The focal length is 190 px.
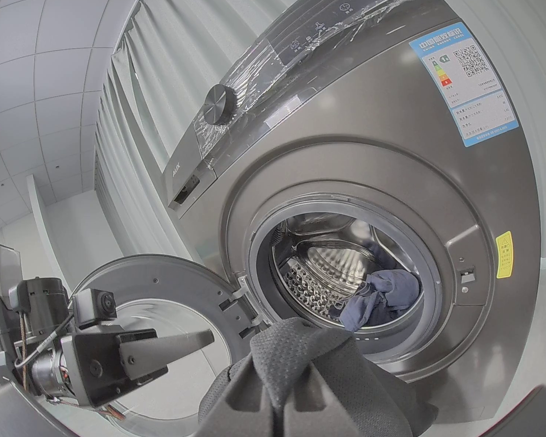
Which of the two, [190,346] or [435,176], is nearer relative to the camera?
[190,346]

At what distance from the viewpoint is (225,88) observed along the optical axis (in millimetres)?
230

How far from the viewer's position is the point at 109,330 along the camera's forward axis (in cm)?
10.9

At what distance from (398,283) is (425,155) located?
12.43 inches

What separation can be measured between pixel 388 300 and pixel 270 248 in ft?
0.966

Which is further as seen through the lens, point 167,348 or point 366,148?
point 366,148

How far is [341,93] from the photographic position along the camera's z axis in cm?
17.0

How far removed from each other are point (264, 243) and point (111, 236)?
12.911 feet

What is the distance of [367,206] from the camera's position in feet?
0.660

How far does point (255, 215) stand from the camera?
30.9cm

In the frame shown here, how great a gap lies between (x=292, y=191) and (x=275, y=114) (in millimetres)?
100

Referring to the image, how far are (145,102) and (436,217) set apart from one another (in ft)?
6.093

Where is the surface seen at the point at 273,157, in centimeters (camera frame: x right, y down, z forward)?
(0.0, -8.0, 24.8)

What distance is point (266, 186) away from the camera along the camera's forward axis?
27.7 cm

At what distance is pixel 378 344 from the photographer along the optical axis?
0.285 metres

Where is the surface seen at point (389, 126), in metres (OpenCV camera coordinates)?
(0.110, -0.091, 0.159)

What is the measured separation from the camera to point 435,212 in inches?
6.38

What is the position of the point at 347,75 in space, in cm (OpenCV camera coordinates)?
(7.3, -14.3, 16.0)

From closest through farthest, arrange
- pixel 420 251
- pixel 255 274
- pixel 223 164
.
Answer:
pixel 420 251
pixel 223 164
pixel 255 274

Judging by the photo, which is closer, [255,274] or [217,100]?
[217,100]

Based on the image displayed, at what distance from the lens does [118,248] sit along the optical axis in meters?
2.893

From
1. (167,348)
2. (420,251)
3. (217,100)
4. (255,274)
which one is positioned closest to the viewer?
(167,348)

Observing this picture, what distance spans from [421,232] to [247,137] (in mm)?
243
